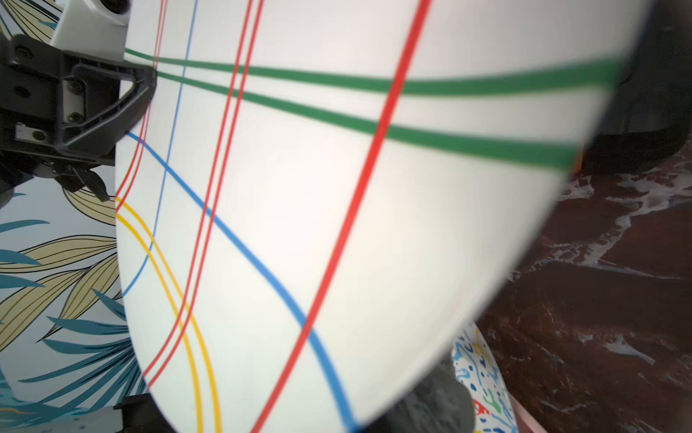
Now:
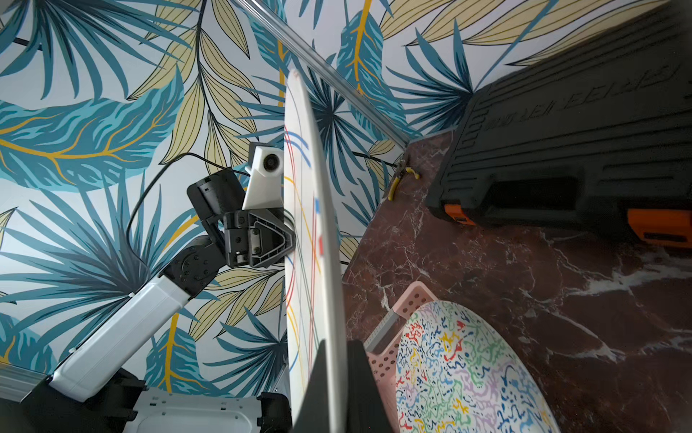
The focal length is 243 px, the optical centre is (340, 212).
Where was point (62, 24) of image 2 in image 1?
out of view
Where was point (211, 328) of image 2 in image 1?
[29, 329]
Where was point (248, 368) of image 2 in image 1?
[109, 369]
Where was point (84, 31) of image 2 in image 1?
out of view
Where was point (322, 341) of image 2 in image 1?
moved
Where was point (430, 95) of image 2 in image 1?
hidden
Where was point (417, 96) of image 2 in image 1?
hidden
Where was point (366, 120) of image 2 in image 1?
hidden
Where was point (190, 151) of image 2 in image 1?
out of view
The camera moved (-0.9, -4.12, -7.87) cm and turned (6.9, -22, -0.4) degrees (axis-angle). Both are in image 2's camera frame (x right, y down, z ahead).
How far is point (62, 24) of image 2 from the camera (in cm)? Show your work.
In image 1: out of view, so can't triangulate
Depth ≈ 53.5 cm
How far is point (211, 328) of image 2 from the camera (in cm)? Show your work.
In image 1: (29, 329)
Lens distortion: small, but non-square pixels can throw off triangulation
Depth ≈ 69.2 cm
